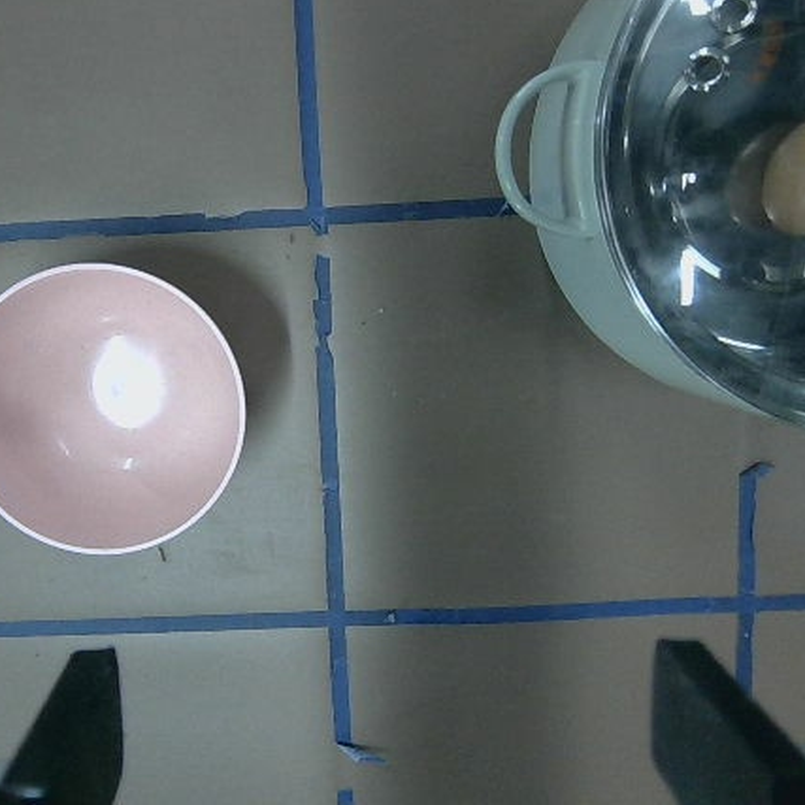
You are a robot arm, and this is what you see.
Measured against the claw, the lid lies right.
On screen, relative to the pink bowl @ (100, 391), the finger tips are lower.
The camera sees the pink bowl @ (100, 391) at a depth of 20 in.
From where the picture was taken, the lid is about 17 in away.
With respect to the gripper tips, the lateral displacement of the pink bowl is 5 in left.
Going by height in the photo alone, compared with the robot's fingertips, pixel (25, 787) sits lower.
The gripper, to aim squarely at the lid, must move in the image up.
